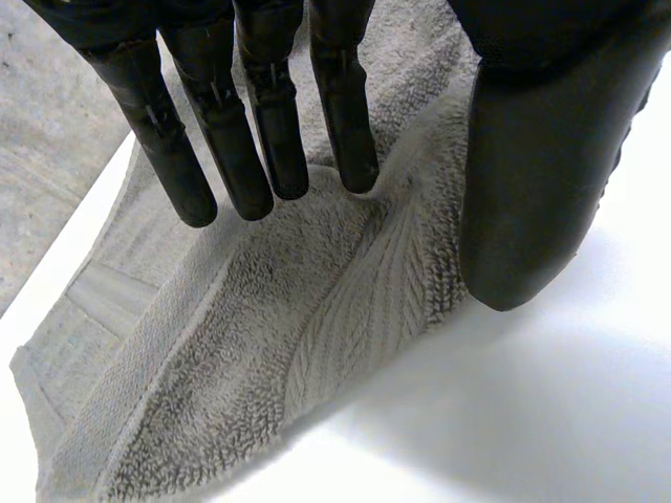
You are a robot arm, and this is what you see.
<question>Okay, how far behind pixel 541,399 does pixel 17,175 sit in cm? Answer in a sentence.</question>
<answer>Pixel 17,175 sits 37.8 cm further back.</answer>
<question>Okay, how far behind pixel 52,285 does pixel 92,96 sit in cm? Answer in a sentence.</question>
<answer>Pixel 92,96 sits 12.0 cm further back.</answer>
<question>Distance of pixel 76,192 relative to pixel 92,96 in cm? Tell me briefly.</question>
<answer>approx 13.9 cm</answer>
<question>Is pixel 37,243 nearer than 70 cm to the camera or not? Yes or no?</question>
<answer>yes</answer>
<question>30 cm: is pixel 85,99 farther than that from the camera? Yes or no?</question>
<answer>yes</answer>
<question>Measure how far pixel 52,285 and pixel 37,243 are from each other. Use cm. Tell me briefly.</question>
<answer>Close to 10.2 cm.</answer>
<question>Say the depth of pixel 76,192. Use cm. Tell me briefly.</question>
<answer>Looks like 55.4 cm.</answer>
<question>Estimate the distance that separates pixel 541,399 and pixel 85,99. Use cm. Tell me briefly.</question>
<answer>Somewhere around 65.8 cm.</answer>
